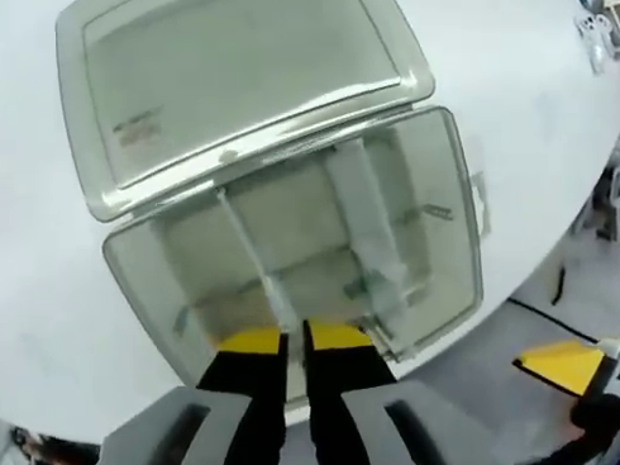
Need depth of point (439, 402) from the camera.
approx. 5.3 centimeters
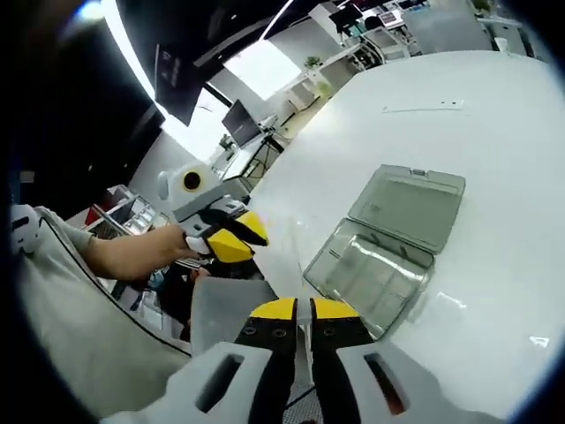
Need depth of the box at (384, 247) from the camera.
approx. 25.8 centimeters
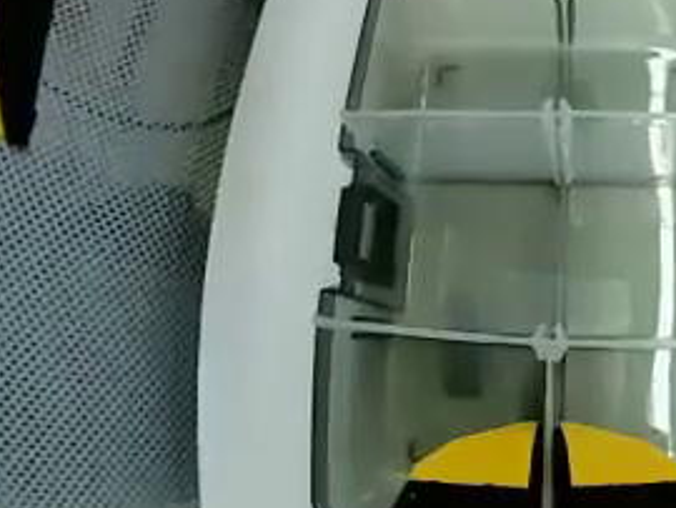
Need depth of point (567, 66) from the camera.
approx. 16.1 centimeters
